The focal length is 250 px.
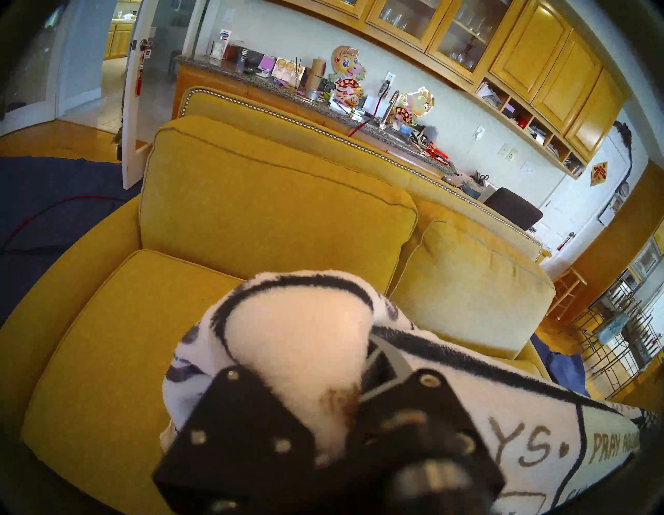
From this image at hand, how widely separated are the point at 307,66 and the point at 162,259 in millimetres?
1834

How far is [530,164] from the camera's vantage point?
2.088 m

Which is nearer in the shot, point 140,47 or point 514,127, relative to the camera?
point 140,47

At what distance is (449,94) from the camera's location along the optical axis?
1.773 metres

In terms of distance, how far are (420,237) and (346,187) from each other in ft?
0.803

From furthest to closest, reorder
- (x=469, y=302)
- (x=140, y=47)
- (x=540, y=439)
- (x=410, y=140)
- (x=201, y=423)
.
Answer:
(x=410, y=140) > (x=140, y=47) > (x=469, y=302) > (x=540, y=439) > (x=201, y=423)

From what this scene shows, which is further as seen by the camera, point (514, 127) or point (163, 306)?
point (514, 127)

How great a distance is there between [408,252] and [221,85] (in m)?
1.331

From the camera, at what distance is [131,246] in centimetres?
53.3

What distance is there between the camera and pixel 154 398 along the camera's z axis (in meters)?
0.299

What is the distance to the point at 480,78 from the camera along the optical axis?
4.738 feet

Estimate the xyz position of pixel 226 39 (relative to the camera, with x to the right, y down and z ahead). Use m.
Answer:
(-0.653, -1.363, 1.316)

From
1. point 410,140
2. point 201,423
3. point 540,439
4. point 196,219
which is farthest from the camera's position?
point 410,140

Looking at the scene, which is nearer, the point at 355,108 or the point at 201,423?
the point at 201,423

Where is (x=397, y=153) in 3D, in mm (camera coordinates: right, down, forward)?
(394, -626, 1469)

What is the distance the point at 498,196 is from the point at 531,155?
1125 mm

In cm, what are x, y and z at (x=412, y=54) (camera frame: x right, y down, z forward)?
(50.4, -127.7, 139.1)

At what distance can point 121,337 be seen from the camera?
338mm

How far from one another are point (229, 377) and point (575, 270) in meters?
4.181

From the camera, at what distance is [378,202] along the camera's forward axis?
0.588 metres

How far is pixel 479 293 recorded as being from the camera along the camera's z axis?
2.230 feet

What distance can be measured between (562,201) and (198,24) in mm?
3683

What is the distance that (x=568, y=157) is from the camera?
177.7 centimetres
